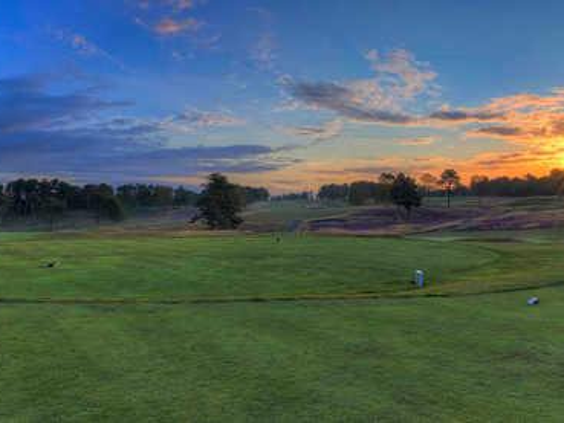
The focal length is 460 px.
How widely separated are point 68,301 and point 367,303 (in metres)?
8.85

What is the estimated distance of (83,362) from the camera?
7492 millimetres

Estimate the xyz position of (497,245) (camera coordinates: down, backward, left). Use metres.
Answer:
(3.00, -41.53, -19.10)

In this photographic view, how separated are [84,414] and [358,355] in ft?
14.7

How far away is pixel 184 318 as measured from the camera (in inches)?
427

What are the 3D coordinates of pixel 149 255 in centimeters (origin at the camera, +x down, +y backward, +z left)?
(288, -2966, 862)

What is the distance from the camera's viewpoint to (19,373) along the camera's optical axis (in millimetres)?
6957

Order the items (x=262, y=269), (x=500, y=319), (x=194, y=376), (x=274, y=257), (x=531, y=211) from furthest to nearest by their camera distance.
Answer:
1. (x=531, y=211)
2. (x=274, y=257)
3. (x=262, y=269)
4. (x=500, y=319)
5. (x=194, y=376)

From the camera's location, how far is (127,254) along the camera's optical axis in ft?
100

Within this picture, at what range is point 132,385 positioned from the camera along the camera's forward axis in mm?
6440

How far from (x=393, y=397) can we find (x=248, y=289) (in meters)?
13.5

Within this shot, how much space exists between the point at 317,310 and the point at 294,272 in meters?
12.0

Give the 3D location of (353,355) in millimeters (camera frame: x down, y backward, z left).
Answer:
(2497, -8057, -1241)

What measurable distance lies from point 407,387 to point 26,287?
1707cm

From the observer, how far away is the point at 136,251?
3243 centimetres

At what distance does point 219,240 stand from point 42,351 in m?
33.8

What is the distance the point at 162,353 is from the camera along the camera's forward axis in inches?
315

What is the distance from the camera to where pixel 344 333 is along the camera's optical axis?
376 inches

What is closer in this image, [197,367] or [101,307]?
[197,367]

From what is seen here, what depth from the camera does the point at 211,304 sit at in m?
12.9

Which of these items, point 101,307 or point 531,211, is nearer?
point 101,307

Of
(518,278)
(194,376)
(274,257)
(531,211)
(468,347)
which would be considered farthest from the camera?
(531,211)

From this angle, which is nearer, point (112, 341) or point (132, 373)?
point (132, 373)
